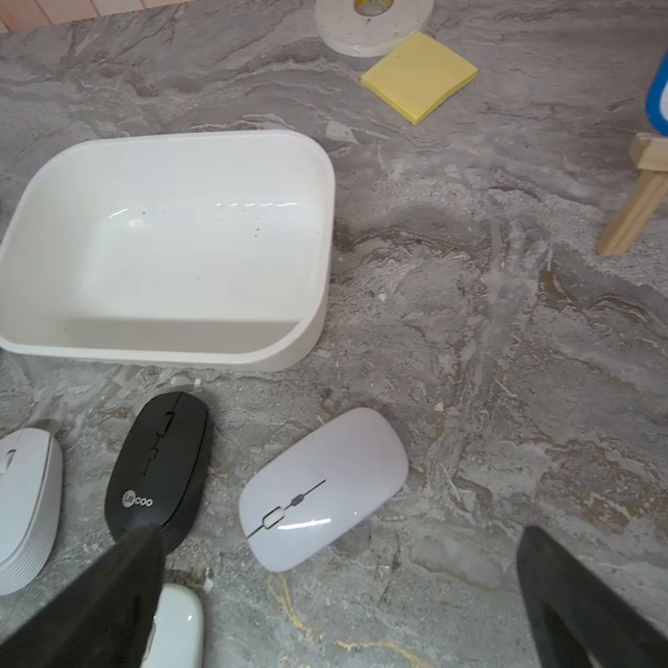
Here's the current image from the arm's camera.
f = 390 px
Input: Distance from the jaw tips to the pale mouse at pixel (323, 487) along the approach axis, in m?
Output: That'd be 0.109 m.
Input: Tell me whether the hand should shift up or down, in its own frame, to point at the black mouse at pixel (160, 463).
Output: In the gripper frame, pointing straight at the black mouse at pixel (160, 463) requires the gripper to move down.
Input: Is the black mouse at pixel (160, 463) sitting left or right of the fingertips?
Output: It's left for the black mouse at pixel (160, 463).
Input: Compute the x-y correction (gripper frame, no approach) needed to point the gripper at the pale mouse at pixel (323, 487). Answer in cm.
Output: To center the pale mouse at pixel (323, 487) on the tool axis, the gripper moves 1.2 cm to the left and 10.3 cm down.
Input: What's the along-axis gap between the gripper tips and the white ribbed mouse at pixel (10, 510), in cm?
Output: About 11.6 cm, forward only.
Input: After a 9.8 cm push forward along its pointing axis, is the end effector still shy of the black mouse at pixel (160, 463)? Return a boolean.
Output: True
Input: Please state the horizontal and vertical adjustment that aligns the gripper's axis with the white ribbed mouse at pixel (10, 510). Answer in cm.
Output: The gripper should go 22.1 cm to the left and 13.2 cm down.
